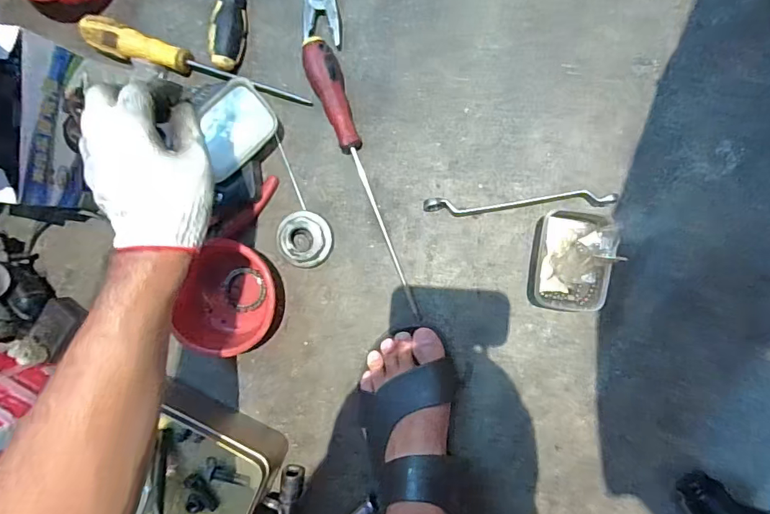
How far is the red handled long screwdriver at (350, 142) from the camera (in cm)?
47.9
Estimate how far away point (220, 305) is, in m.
0.473
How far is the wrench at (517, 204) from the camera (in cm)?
47.6
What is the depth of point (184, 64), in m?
0.471
